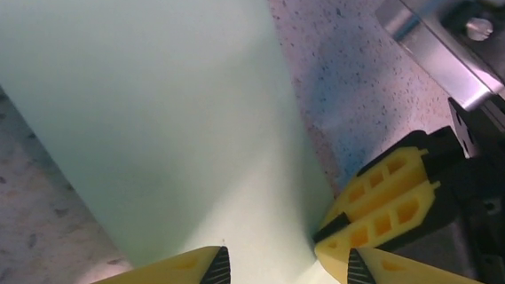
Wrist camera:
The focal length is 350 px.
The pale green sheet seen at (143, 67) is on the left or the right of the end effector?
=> Left
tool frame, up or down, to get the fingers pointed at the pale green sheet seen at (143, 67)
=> Up
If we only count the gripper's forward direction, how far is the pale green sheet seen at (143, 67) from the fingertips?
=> Roughly 3.9 cm
